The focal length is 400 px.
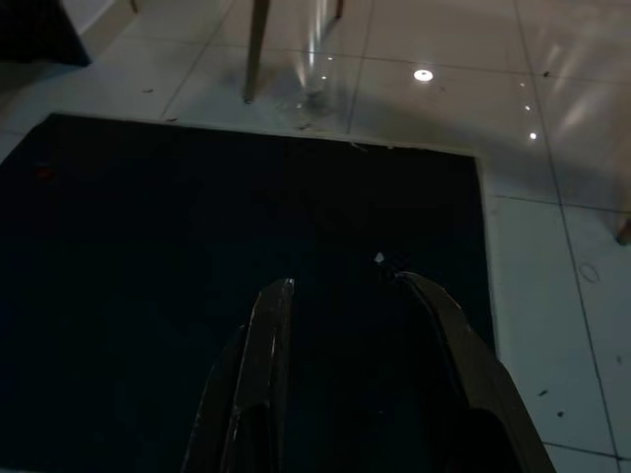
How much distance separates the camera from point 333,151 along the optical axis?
980 millimetres

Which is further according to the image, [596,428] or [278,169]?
[278,169]

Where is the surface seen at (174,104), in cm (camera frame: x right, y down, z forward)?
(-39.2, -35.3, 110.3)

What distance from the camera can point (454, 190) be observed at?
90.8cm

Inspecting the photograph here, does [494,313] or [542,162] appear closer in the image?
[494,313]

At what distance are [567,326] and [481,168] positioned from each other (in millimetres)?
400

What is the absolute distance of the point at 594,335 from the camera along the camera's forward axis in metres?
0.734

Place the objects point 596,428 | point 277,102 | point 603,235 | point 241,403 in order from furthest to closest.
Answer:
point 277,102 > point 603,235 > point 596,428 > point 241,403

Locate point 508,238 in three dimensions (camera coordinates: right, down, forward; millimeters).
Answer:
(410, 14, 848)

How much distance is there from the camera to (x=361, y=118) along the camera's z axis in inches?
41.87

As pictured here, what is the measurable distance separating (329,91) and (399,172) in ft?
1.202

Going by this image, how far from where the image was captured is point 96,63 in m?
1.223

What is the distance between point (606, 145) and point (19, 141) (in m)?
1.490

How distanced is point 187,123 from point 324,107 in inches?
14.52

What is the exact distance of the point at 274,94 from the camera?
1.128m

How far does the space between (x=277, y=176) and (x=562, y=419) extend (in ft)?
2.341

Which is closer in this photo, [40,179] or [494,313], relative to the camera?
[494,313]

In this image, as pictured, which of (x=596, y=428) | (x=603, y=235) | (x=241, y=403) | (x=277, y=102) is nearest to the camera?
(x=241, y=403)

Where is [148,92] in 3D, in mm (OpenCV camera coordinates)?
(-477, -401, 1137)

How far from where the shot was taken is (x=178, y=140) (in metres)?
1.008

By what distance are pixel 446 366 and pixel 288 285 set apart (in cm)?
4.7

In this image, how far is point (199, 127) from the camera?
1.038m

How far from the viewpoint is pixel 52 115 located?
1.072m
